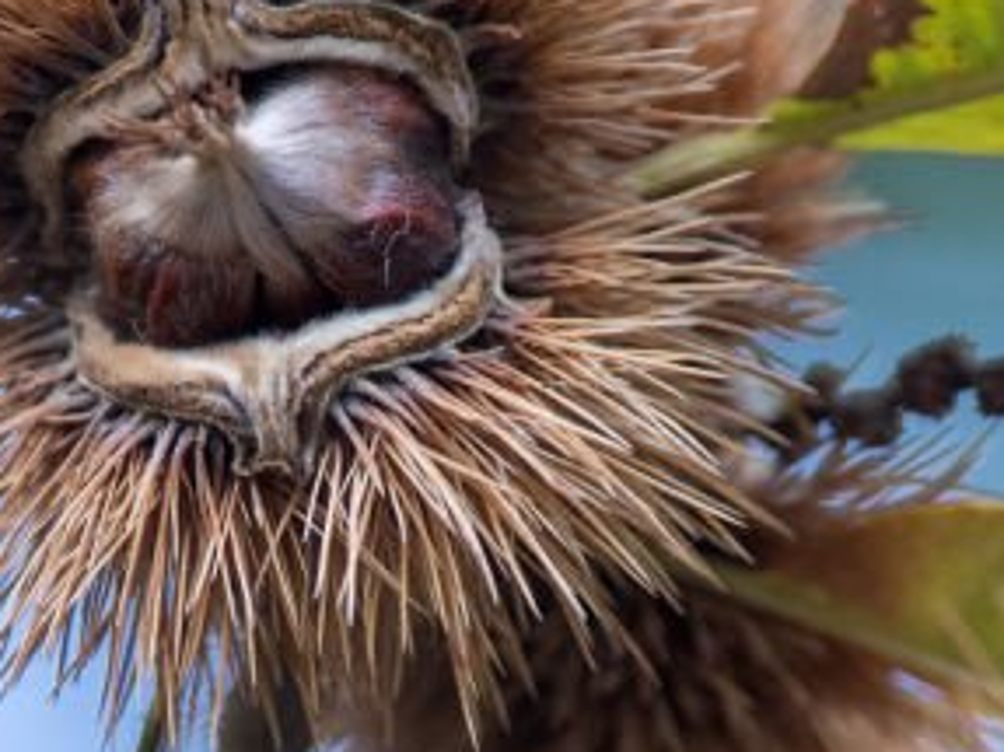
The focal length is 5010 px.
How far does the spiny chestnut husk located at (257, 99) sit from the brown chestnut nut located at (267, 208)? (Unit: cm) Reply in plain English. About 0.8 centimetres.
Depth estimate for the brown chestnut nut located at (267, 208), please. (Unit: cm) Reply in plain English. That's 31.3 centimetres.
